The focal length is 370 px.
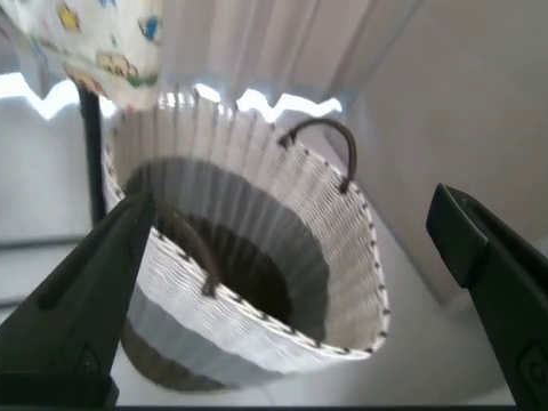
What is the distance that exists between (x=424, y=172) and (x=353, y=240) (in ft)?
2.468

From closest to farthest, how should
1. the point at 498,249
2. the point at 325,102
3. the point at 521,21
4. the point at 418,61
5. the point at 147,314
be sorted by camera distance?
the point at 498,249 < the point at 147,314 < the point at 521,21 < the point at 418,61 < the point at 325,102

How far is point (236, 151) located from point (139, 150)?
0.189 meters

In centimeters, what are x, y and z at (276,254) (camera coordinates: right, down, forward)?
(0.6, 10.3, 79.0)

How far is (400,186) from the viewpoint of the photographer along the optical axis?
50.65 inches

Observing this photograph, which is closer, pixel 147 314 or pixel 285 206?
pixel 147 314

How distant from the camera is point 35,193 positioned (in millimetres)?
901

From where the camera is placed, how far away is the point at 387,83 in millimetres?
1320

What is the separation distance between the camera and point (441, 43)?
3.709ft

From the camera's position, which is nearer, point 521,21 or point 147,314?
point 147,314

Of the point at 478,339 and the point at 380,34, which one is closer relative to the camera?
the point at 478,339

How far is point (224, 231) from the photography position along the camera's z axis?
32.90 inches

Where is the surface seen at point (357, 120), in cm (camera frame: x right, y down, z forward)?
(32.7, -33.3, 145.1)

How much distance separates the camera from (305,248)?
701 mm

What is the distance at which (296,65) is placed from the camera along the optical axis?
144.6 centimetres

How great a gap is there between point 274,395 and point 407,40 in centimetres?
114.9

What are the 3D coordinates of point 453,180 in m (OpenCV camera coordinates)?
(0.542, -0.074, 1.124)

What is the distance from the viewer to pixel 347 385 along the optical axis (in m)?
0.805

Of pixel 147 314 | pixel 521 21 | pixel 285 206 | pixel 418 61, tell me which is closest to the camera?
pixel 147 314

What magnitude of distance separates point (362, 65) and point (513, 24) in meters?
0.554

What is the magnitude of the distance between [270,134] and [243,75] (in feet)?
2.754

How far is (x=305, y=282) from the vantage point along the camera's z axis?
2.253ft

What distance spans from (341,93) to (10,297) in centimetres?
131.4
